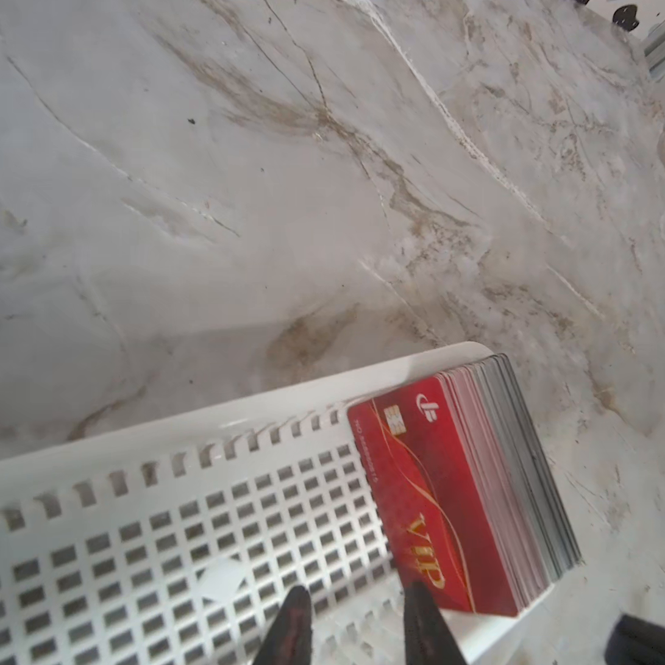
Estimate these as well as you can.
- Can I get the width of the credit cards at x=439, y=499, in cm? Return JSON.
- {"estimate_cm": 7.4}
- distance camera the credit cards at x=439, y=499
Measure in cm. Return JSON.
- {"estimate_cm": 16.0}
